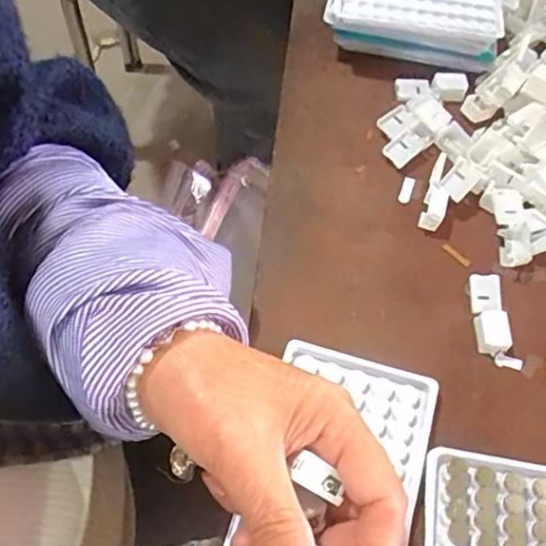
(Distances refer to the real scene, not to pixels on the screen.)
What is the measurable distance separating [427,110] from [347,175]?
82 mm

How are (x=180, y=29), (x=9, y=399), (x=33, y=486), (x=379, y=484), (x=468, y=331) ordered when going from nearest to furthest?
(x=379, y=484)
(x=9, y=399)
(x=33, y=486)
(x=468, y=331)
(x=180, y=29)

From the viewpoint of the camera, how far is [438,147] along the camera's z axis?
0.436m

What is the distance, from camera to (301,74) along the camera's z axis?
18.64 inches

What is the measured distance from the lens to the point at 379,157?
0.428 metres

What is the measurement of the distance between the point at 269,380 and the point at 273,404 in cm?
1.1

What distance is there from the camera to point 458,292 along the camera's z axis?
37.3 centimetres

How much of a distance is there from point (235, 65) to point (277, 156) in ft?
1.651

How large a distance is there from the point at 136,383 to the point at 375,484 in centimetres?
10.8

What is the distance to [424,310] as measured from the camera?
0.365m

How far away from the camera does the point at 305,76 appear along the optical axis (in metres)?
0.471

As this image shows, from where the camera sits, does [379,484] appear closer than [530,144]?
Yes

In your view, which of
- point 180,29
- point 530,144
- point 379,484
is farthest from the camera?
point 180,29

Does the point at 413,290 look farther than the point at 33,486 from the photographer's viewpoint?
Yes

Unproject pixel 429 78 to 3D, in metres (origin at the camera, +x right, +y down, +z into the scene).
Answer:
(0.126, -0.152, 0.468)

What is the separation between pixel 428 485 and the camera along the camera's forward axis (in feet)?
0.974

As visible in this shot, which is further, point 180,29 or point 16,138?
point 180,29

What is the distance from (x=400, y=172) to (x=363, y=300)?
111 millimetres

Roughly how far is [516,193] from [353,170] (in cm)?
11.6

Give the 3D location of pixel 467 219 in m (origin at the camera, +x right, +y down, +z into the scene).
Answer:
(0.139, -0.037, 0.402)

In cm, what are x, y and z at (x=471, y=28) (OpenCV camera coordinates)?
(15.4, -18.6, 45.7)

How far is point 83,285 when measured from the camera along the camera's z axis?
249 mm

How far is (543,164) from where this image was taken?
1.281 ft
